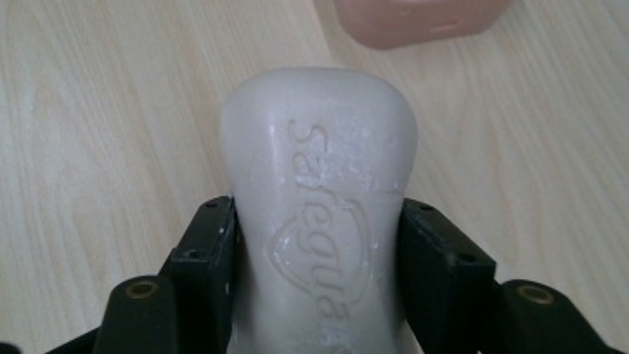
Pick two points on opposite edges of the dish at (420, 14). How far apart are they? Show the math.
Physical size ≈ 7.4 cm
Opposite edges: (340, 19), (494, 19)
Size in the image = 494 - 340 = 154 px
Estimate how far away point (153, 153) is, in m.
0.162
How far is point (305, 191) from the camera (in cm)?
7.1
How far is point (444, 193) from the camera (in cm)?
17.3
